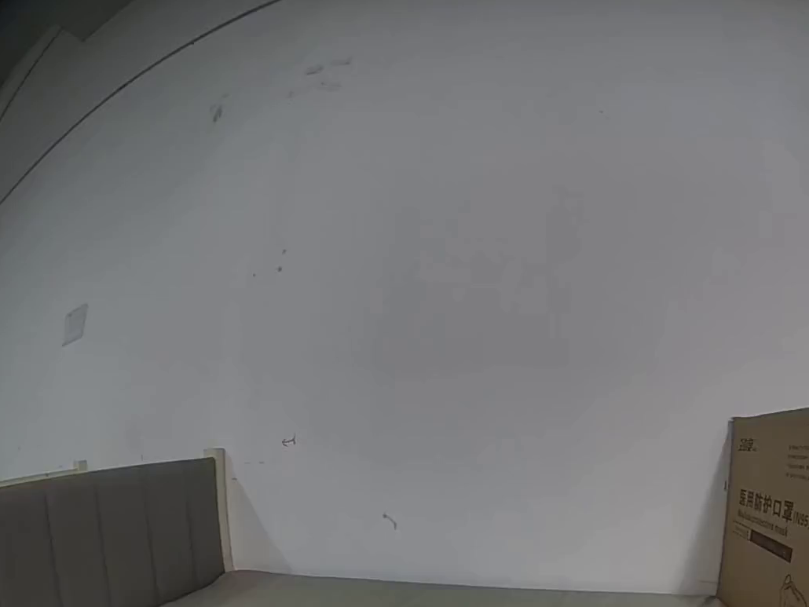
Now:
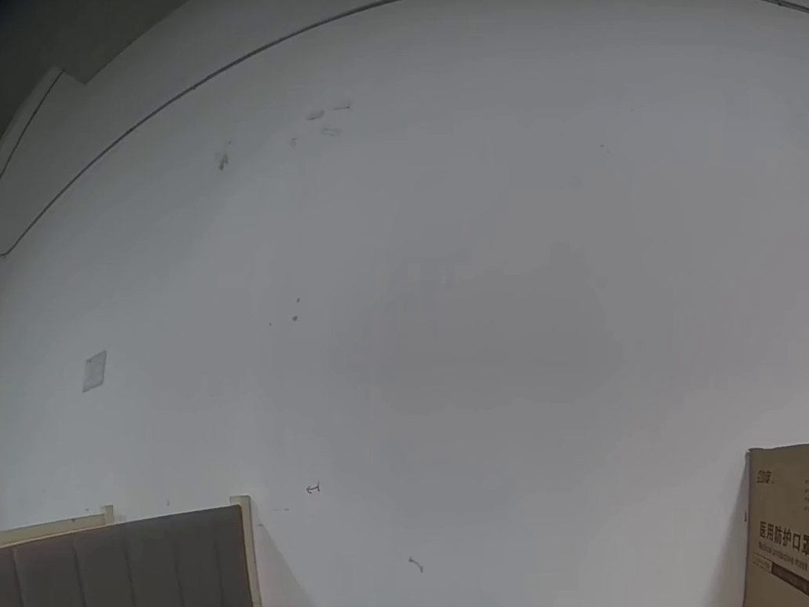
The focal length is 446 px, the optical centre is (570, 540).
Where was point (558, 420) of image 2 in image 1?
[541, 378]
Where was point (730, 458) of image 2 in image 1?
[712, 427]
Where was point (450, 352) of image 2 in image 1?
[435, 306]
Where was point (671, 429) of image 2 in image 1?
[654, 393]
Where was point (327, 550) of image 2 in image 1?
[300, 505]
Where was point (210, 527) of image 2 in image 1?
[183, 479]
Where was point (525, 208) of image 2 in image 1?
[520, 168]
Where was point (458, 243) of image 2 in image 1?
[449, 199]
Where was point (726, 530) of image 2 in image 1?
[706, 497]
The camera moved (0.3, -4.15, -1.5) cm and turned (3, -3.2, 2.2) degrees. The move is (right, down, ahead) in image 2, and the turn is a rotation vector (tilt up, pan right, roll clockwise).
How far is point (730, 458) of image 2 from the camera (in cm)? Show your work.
In image 1: (712, 427)
Lens distortion: too large to triangulate
Depth ≈ 114.5 cm
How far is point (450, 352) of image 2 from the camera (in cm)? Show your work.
In image 1: (435, 306)
Lens distortion: too large to triangulate
Depth ≈ 112.0 cm
